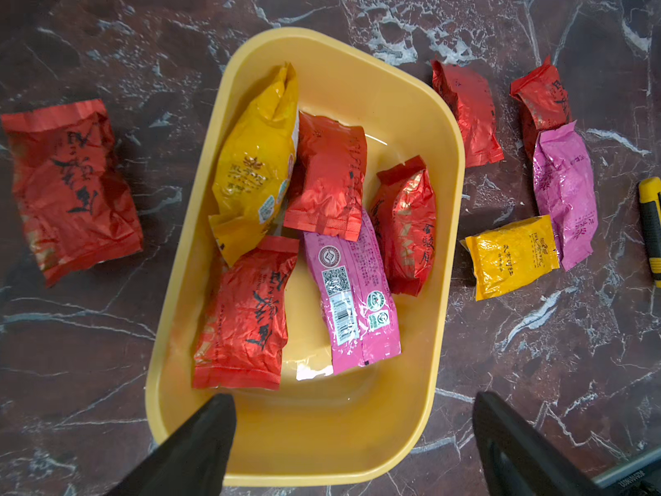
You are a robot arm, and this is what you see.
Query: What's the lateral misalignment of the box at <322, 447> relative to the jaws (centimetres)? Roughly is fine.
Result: left 2 cm
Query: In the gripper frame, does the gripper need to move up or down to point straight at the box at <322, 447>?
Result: down
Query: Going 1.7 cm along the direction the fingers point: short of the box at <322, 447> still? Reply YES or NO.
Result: YES
